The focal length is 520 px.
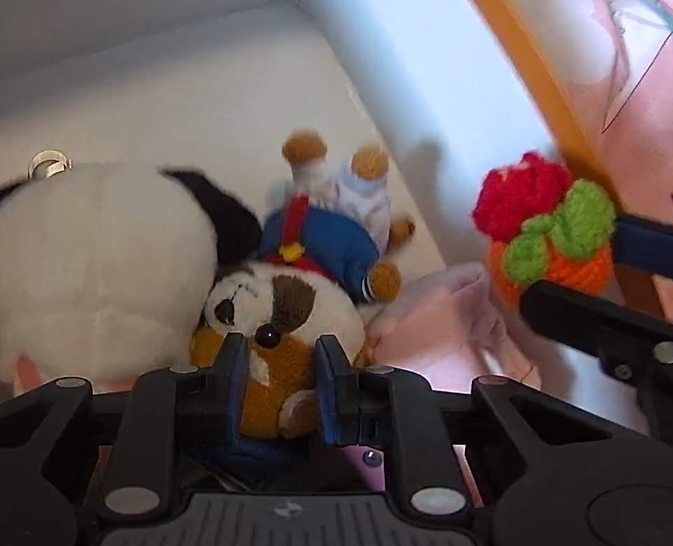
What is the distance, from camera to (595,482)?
6.2cm

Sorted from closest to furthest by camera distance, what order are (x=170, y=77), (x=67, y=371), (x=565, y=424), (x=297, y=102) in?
(x=565, y=424), (x=67, y=371), (x=170, y=77), (x=297, y=102)

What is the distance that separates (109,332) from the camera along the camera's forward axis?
139 millimetres

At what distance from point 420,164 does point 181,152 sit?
0.389 feet

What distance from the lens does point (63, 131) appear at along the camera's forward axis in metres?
0.206

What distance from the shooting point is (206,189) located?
7.14 inches

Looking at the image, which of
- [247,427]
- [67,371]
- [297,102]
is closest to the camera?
[67,371]

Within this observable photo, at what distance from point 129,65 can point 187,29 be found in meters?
0.038

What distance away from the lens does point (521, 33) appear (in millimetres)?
176

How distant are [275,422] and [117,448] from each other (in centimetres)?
10.2

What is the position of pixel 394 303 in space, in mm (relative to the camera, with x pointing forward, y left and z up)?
(189, -21, -11)

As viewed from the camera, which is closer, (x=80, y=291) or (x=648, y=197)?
(x=80, y=291)

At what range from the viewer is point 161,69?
0.232m

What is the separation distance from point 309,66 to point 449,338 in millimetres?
171

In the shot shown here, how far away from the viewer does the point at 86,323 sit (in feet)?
0.449

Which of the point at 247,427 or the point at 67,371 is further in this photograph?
the point at 247,427

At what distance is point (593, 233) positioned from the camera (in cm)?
13.9

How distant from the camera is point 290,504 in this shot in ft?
0.204

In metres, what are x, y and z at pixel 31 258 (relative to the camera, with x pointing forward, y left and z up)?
(0.137, 0.091, 0.003)

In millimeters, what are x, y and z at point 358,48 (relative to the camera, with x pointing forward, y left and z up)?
(256, -13, 117)

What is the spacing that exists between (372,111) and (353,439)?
0.681ft

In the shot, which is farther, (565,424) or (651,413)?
(651,413)

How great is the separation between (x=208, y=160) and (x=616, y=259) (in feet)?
0.589
